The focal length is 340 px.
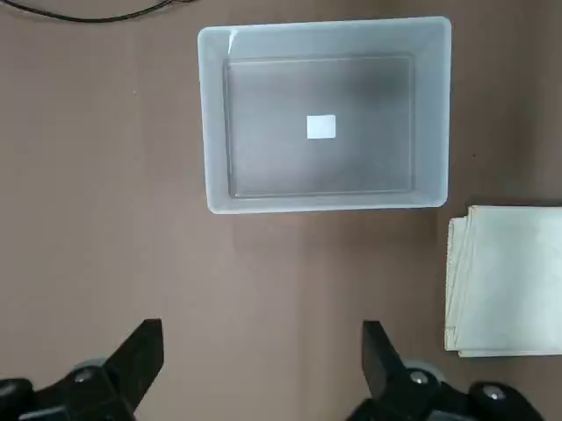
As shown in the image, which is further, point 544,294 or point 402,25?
point 544,294

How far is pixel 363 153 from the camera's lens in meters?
0.551

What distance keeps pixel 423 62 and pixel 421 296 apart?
0.374m

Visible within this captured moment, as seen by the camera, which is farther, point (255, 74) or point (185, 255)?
point (185, 255)

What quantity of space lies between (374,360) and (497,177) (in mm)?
547

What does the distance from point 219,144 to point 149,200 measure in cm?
16.2

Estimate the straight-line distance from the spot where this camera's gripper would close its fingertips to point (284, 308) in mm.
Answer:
443

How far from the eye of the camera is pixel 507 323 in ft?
1.866

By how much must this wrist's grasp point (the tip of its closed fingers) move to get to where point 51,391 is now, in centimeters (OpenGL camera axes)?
(-5.9, -0.1, 5.8)

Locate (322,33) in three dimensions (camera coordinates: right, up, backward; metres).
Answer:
(0.054, 0.243, -0.452)

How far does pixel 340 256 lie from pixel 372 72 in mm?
301

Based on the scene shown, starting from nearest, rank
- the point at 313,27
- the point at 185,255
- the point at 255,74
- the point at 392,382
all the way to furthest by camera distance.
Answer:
the point at 392,382 < the point at 313,27 < the point at 255,74 < the point at 185,255

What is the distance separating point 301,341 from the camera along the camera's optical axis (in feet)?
1.940

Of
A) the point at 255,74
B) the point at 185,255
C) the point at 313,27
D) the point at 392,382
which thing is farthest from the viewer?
the point at 185,255

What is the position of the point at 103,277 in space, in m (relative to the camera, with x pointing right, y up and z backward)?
(-0.310, -0.108, -0.586)

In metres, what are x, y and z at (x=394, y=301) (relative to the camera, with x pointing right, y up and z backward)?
(0.191, -0.146, -0.578)

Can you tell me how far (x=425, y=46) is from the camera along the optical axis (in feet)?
1.611

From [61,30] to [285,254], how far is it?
51.0 centimetres

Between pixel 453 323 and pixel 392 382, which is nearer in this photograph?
pixel 392 382

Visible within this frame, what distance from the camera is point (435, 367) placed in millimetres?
589

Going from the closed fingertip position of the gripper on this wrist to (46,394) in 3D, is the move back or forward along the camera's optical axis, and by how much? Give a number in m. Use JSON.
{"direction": "back", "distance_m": 0.058}

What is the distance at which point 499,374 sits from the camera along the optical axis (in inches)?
23.20

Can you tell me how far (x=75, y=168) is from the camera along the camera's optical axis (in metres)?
0.565

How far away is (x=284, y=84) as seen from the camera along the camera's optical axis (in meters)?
0.540

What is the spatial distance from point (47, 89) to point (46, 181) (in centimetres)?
14.9

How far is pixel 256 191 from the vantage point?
0.563 m

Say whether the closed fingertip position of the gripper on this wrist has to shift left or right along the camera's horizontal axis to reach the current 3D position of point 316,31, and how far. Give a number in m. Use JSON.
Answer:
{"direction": "right", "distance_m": 0.053}
